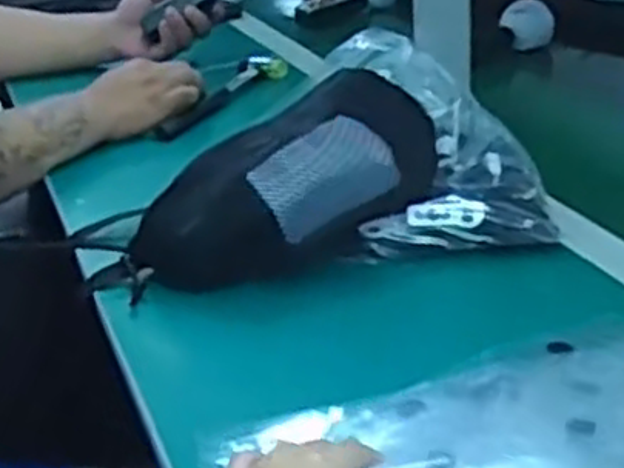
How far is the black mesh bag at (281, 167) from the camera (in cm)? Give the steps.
Endpoints: (151, 278), (427, 113)
True size: about 25.2 cm
Size in pixels = sqrt((427 - 151)^2 + (278 - 113)^2) = 322 px
Focal length: about 1020 px
Distance = focal length * true size / size in pixels = 1020 * 25.2 / 322 = 79.8 cm
